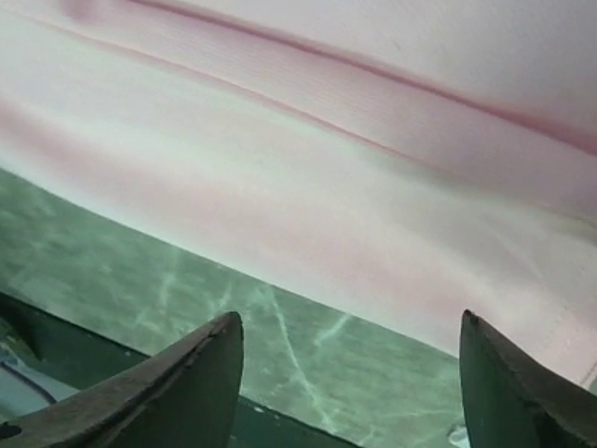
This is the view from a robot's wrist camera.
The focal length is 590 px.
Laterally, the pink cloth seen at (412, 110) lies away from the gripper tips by 16 mm right.
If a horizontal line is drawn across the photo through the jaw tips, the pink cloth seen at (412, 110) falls above it.
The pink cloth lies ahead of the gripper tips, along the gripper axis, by 51 mm.
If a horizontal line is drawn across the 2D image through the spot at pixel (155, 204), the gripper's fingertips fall below it.
